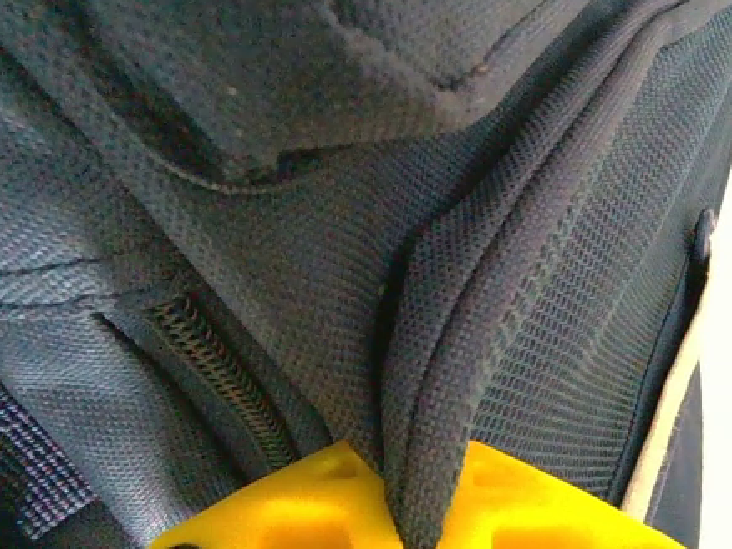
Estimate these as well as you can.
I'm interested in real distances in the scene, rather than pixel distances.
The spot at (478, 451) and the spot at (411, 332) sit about 0.8 in from each other.
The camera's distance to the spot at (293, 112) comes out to 2.6 in.
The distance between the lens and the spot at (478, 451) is 3.3 in.
